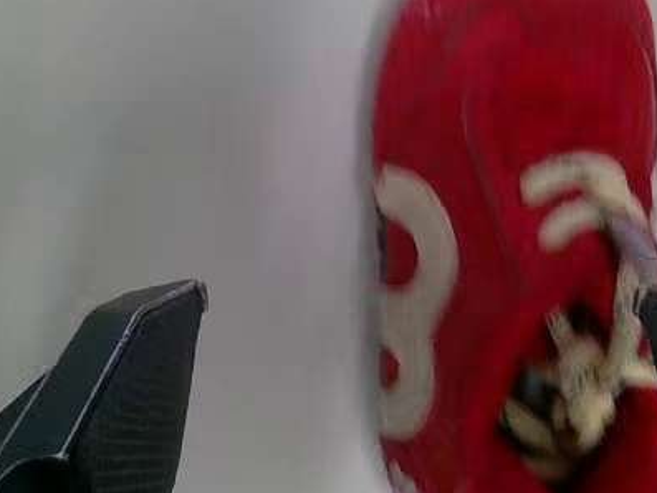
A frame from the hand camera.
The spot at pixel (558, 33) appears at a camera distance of five inches.
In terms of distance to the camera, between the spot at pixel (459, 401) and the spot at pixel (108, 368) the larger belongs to the spot at pixel (459, 401).
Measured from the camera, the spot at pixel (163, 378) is three inches away.
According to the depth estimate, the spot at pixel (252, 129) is six inches from the camera.
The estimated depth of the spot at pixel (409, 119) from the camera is six inches.
